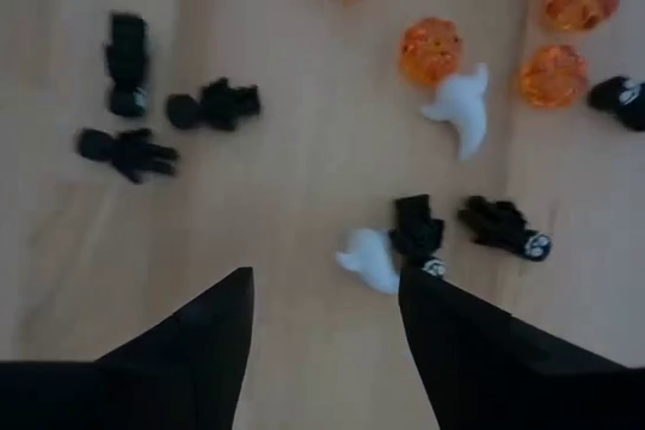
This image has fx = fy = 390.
**Question:** Between the white ghost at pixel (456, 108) and the image centre, which has the larger pixel x-coordinate, the object or the centre?
(A) the object
(B) the centre
**Answer:** A

**Question:** If the image gets a direction arrow showing which way the gripper must move to reach the orange pumpkin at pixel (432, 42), does it point right or left?
(A) right
(B) left
**Answer:** A

**Question:** If grasping right here misses the white ghost, should the retry be further to the right or left in the camera view?
(A) left
(B) right
**Answer:** B

